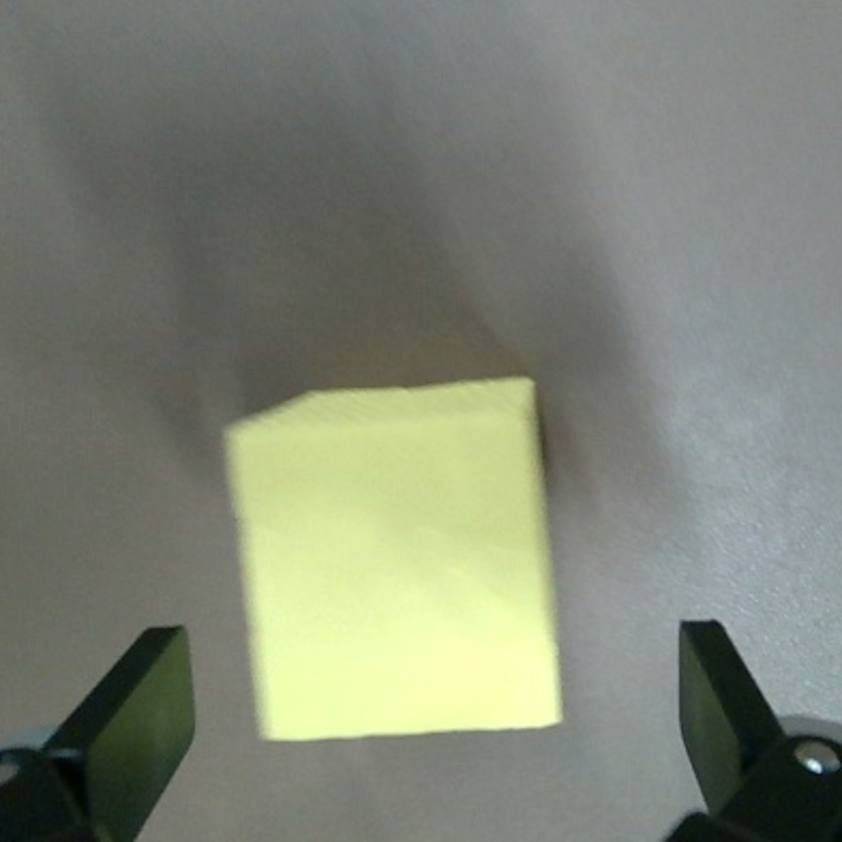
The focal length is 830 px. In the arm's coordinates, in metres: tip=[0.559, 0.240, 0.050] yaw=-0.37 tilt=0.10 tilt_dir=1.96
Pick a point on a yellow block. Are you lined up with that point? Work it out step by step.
Yellow block: at (388, 504)
Where the gripper would land: (437, 632)
Offset right in the picture ~ -0.008 m
Offset up in the picture ~ 0.027 m
Picture right, in the arm's axes = (cos(yaw), sin(yaw)) = (cos(-0.37), sin(-0.37)) = (0.932, -0.362)
Picture up, in the arm's axes = (-sin(yaw), cos(yaw)) = (0.362, 0.932)
Move = offset right * picture right + offset up * picture up = -0.008 * (0.932, -0.362) + 0.027 * (0.362, 0.932) = (0.002, 0.028) m
Goal = tip + move = (0.559, 0.240) + (0.002, 0.028) = (0.561, 0.268) m
Length of the move = sqrt(0.002**2 + 0.028**2) = 0.028 m
Lined up (within 0.02 m)? 0.028 >= 0.02, so no
